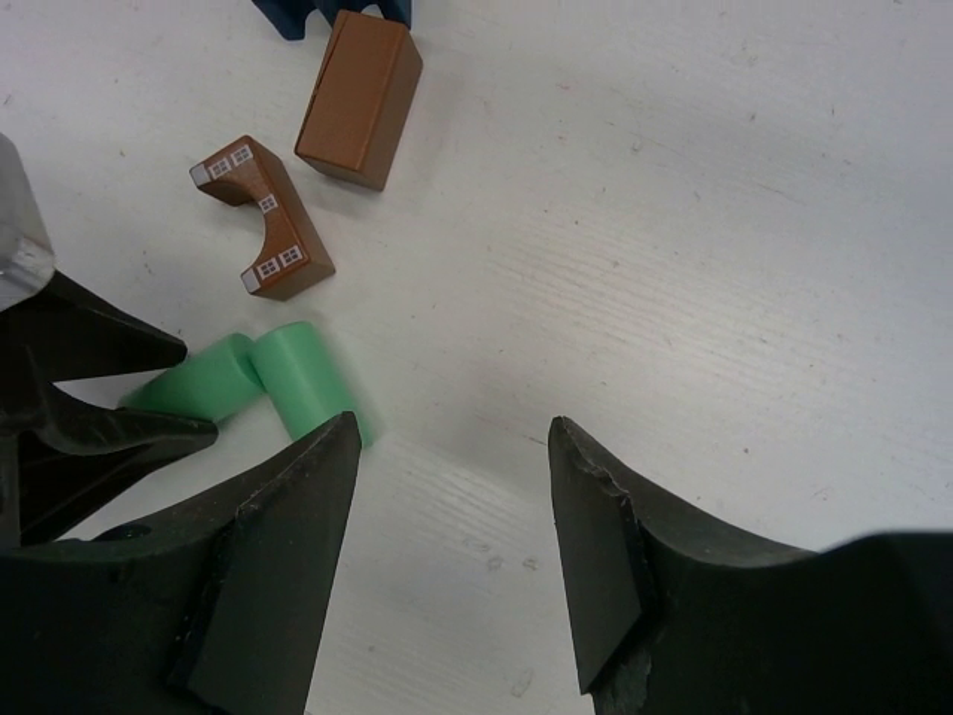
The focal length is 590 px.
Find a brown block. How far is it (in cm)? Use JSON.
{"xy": [373, 67], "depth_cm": 22.5}
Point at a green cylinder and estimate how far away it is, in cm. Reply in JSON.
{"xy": [213, 386], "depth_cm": 23.9}
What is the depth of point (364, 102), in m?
0.225
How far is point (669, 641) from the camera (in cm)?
6.0
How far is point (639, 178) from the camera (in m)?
0.241
